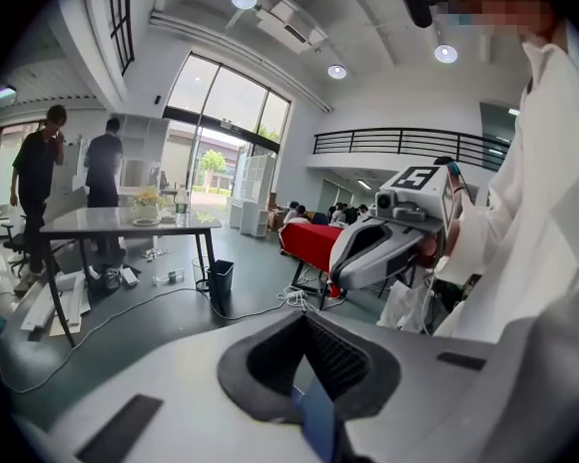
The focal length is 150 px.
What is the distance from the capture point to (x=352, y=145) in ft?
13.582

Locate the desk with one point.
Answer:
[89, 216]

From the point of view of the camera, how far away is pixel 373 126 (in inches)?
139.96

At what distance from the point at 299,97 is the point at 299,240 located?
5.499 meters

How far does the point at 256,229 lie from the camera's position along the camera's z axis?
3.492 metres

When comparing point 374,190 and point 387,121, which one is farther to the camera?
point 374,190

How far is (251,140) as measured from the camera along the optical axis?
4104 mm

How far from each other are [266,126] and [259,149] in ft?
2.611

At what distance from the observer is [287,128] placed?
14.536 feet

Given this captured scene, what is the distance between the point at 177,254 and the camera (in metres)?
1.924

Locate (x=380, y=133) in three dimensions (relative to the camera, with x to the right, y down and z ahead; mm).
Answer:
(2584, -2885, 3460)

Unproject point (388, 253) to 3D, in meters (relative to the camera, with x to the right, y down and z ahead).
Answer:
(0.090, 0.021, 0.120)

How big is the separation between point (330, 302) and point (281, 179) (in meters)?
4.184

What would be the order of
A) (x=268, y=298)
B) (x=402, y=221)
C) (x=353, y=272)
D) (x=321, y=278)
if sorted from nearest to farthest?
(x=353, y=272) → (x=402, y=221) → (x=268, y=298) → (x=321, y=278)

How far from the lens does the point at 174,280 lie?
1.381 metres

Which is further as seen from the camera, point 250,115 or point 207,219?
point 250,115

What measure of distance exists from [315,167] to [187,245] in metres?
4.523

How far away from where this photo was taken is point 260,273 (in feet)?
6.364
